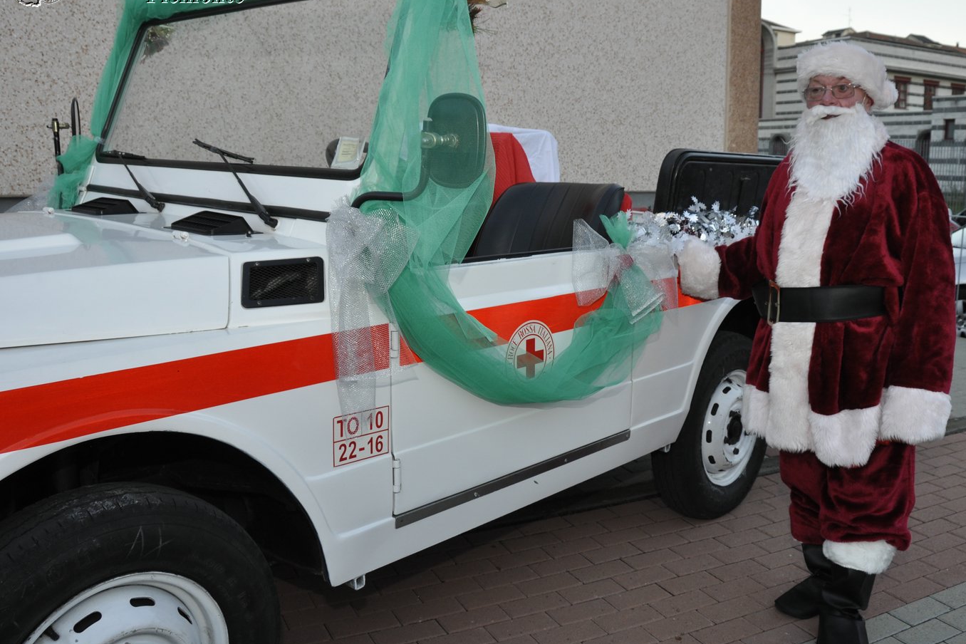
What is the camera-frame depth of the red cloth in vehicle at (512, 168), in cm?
434.4
